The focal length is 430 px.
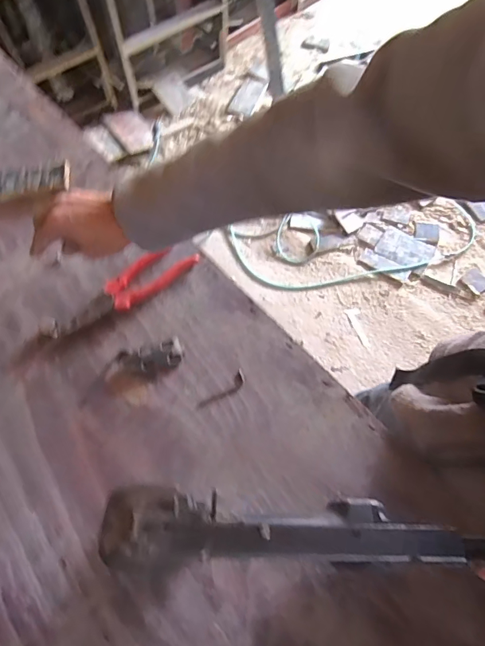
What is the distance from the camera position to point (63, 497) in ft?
1.521

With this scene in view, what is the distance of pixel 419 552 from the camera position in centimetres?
27.7

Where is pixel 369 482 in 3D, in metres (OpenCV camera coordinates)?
(0.136, 0.171, 0.465)

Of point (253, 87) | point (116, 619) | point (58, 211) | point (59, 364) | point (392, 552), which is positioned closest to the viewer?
point (392, 552)

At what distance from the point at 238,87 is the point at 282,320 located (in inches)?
49.53

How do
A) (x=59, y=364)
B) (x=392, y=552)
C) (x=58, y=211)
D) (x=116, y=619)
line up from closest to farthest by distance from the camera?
(x=392, y=552) → (x=116, y=619) → (x=58, y=211) → (x=59, y=364)

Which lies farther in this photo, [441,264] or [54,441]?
[441,264]

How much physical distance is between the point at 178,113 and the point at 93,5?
565mm

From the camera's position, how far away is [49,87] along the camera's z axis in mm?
1793

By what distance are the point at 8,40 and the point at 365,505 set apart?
2.002 meters

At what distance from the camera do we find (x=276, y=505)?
45.8 cm

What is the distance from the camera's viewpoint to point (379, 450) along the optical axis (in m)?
0.479

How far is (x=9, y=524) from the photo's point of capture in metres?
0.453

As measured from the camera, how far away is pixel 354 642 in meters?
0.413

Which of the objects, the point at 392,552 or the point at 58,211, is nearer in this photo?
the point at 392,552

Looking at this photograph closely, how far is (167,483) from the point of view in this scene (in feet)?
1.532

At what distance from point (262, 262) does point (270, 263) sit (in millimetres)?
32

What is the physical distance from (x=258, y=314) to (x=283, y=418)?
13.7cm

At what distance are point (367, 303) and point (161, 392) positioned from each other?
3.916 feet

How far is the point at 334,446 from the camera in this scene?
48.2 cm

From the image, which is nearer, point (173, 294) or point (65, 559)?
point (65, 559)

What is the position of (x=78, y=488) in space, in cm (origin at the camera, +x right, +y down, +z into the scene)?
(-17.7, 17.8, 46.8)

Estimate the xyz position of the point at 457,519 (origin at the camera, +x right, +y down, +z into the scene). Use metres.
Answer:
(0.215, 0.196, 0.433)
